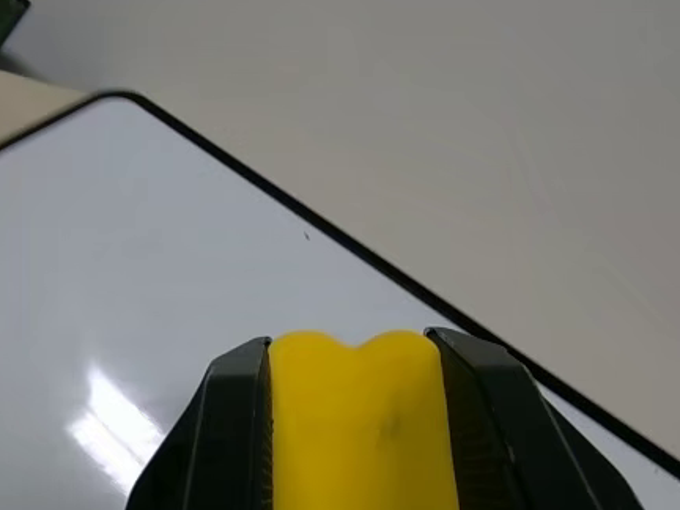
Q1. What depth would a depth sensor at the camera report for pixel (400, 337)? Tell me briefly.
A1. Pixel (400, 337) appears at a camera distance of 9.9 centimeters.

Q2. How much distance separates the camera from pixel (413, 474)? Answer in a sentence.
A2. The distance between the camera and pixel (413, 474) comes out to 8.6 centimeters.

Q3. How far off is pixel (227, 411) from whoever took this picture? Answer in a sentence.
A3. In this image, the depth of pixel (227, 411) is roughly 7.7 centimeters.

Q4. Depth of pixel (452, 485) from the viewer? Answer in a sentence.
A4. As far as I can tell, pixel (452, 485) is 8.5 centimeters from the camera.

